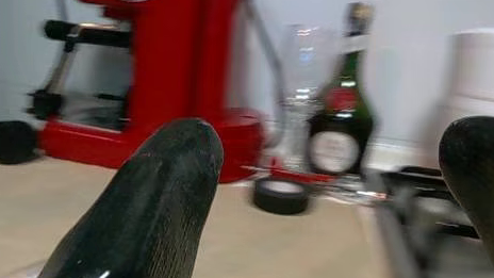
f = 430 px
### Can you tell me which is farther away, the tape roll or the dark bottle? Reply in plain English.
That's the dark bottle.

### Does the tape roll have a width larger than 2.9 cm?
yes

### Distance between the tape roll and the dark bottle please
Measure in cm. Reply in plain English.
Just about 17.0 cm.

